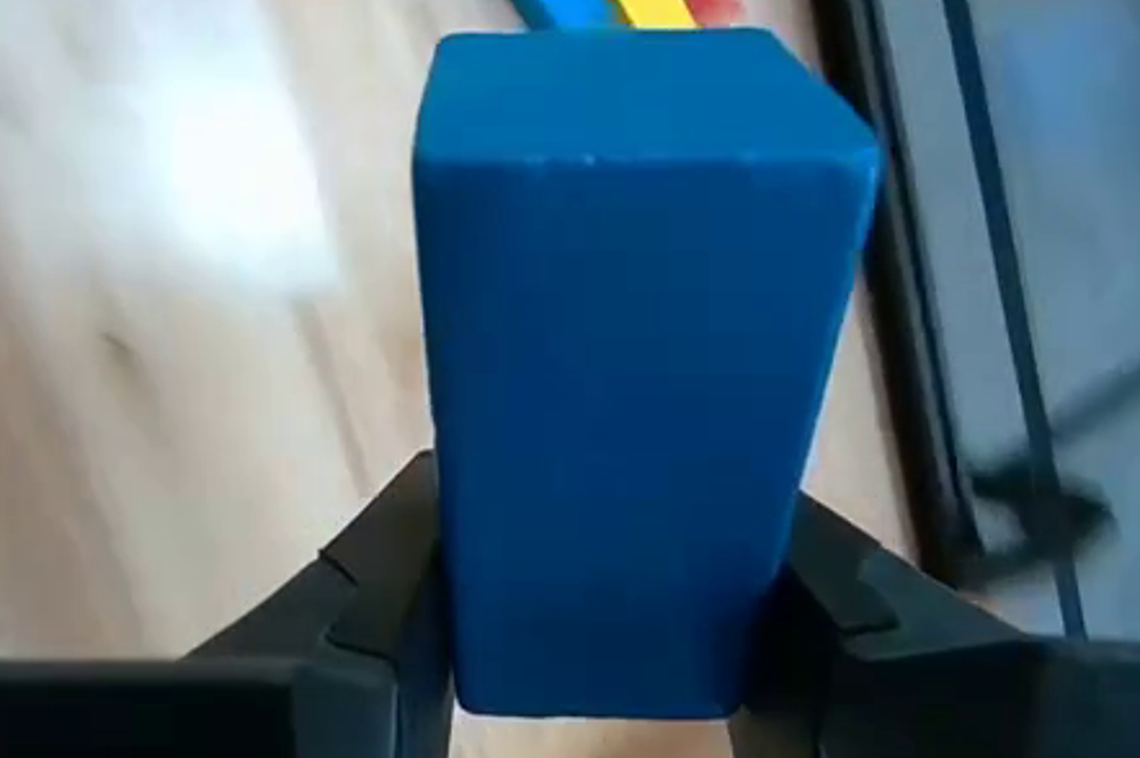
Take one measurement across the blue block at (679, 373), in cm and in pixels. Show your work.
True span ≈ 3.0 cm
Edge pixels: (429, 373), (829, 373)
Span in the image = 829 - 429 = 400 px
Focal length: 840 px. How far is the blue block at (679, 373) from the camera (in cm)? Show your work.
Distance from the camera = focal length * true span / span in the image = 840 * 3.0 / 400 = 6.3 cm
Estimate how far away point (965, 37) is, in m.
0.400
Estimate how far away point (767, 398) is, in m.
0.064
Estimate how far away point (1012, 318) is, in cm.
42.7
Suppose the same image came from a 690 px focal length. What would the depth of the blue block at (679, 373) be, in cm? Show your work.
Distance from the camera = focal length * true span / span in the image = 690 * 3.0 / 400 = 5.2 cm
